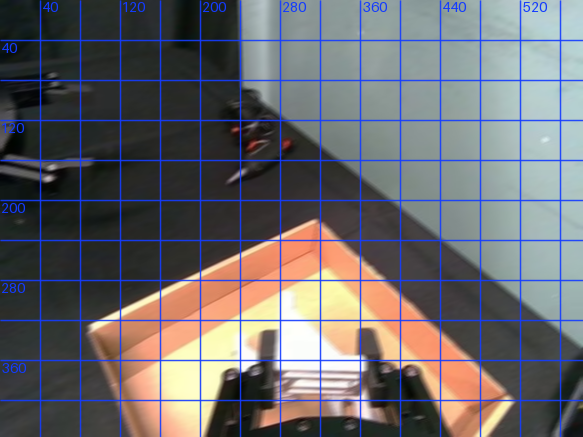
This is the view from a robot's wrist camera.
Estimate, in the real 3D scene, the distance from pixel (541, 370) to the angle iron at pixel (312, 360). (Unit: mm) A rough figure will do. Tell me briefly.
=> Somewhere around 256 mm.
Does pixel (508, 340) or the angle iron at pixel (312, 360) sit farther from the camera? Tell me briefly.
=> My answer is pixel (508, 340).
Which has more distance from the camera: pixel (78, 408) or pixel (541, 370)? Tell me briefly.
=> Pixel (541, 370) is further away.
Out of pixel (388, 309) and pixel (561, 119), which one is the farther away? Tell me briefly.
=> That would be pixel (561, 119).
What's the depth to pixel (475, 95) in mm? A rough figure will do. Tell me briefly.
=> Roughly 568 mm from the viewpoint.
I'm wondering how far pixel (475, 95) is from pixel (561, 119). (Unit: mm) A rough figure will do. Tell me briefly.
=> It comes to 128 mm.
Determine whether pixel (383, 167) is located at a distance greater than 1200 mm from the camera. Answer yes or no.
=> No
